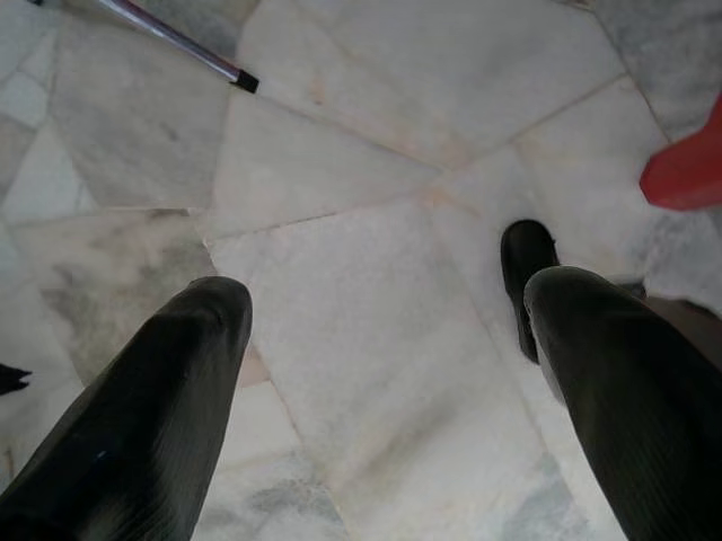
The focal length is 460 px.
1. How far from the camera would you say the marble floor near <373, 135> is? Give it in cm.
63.5
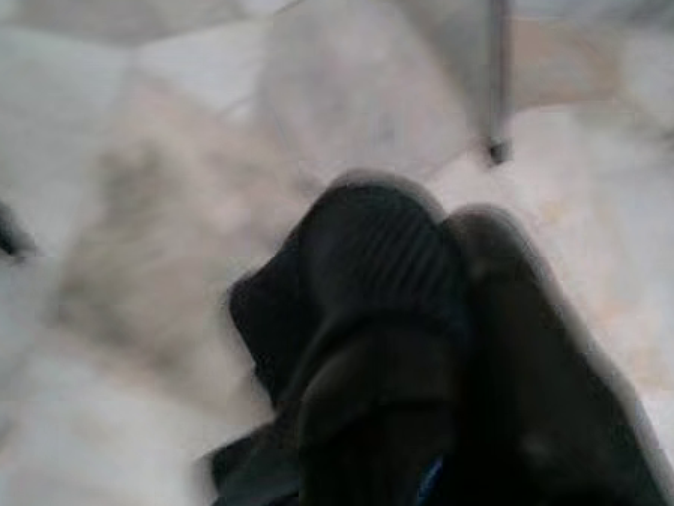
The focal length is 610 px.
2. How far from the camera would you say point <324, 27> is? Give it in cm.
83.7
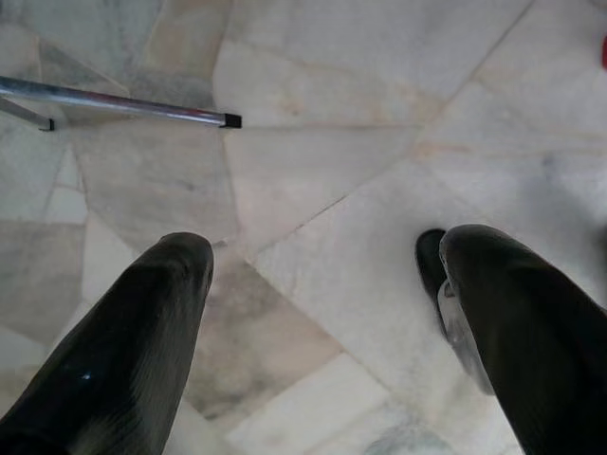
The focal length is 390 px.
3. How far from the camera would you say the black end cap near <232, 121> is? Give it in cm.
65.3
